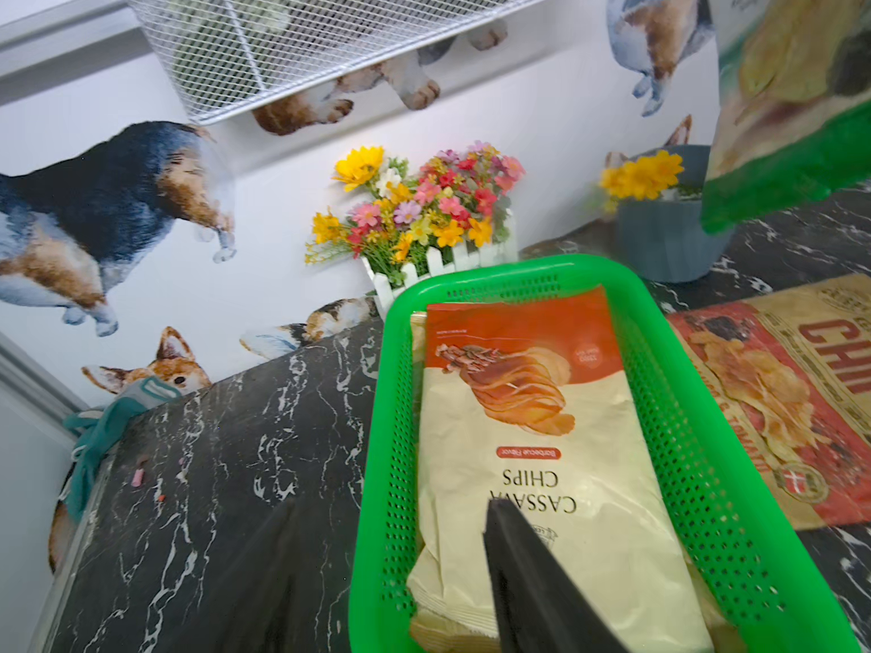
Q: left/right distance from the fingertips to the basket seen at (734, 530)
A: 21.1 cm right.
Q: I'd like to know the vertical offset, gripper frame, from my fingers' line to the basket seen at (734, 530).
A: 13.9 cm down.
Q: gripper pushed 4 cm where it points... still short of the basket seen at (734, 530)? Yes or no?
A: Yes.
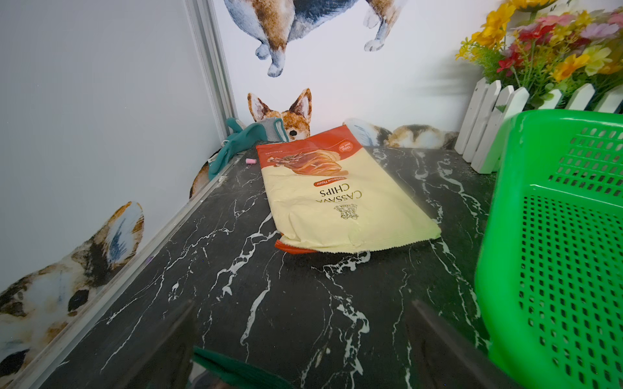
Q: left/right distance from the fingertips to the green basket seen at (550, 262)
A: 24.8 cm right.
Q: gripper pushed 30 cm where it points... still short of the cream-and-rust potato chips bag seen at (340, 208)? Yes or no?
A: No.
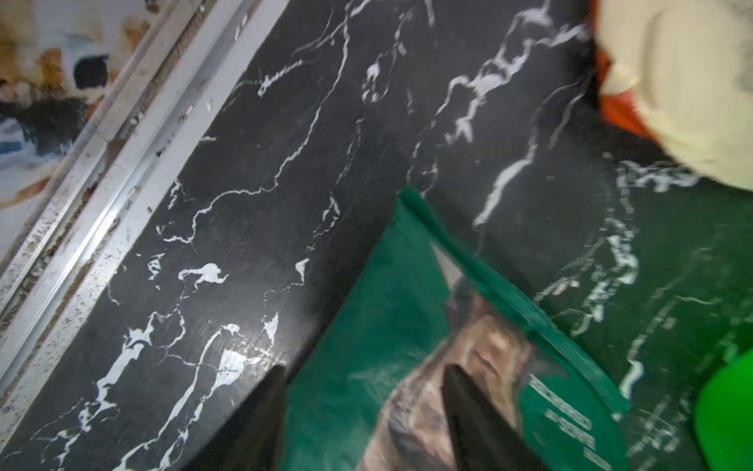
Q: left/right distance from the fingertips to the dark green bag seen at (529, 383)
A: 8.6 cm right.
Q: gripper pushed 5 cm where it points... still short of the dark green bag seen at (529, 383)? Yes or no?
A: No.
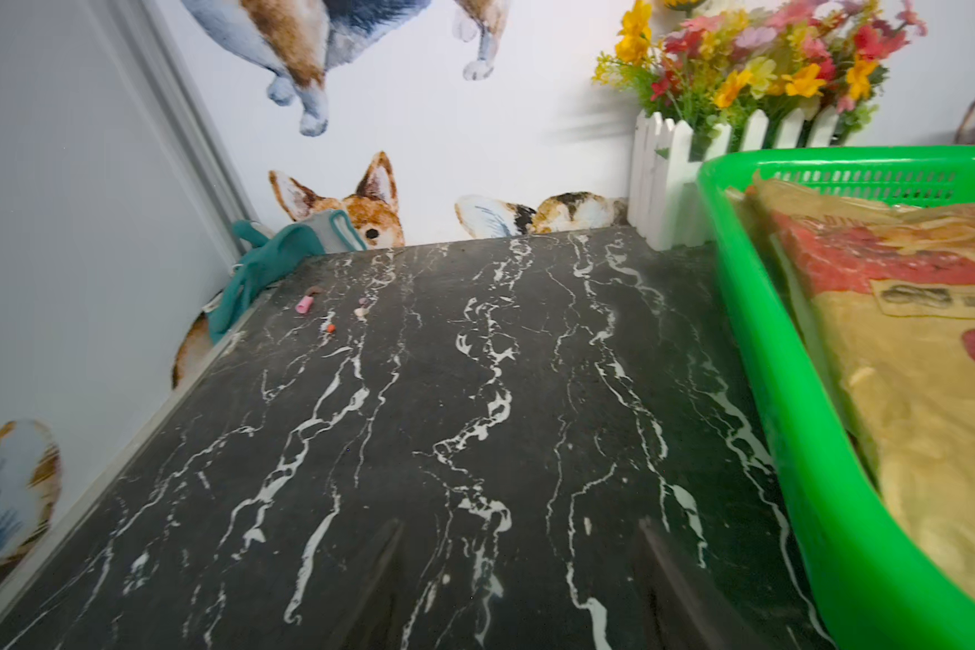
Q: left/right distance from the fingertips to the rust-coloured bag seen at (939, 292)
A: 18.8 cm right.
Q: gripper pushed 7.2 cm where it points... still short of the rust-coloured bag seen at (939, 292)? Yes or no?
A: Yes.
